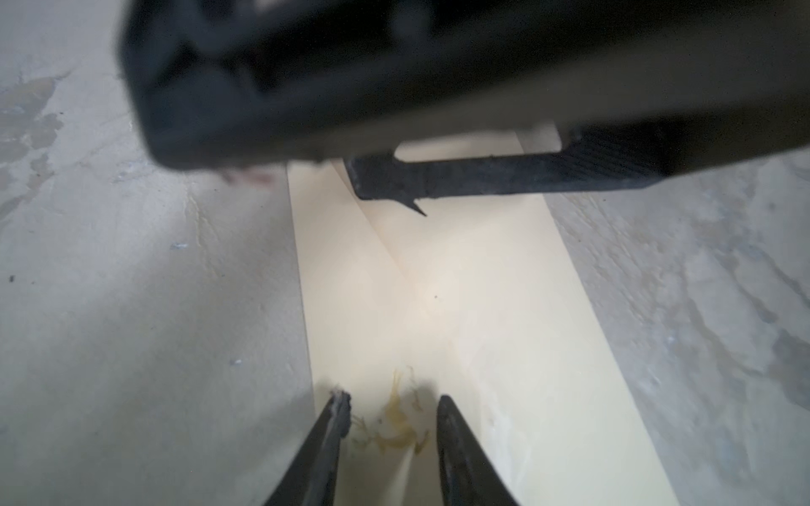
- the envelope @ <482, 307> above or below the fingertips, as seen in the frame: Above
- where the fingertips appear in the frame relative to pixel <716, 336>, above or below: Below
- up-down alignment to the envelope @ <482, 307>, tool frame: Up 2.0 centimeters
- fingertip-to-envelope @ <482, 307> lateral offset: Right 3.4 centimeters
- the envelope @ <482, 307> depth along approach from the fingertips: 2.3 centimeters
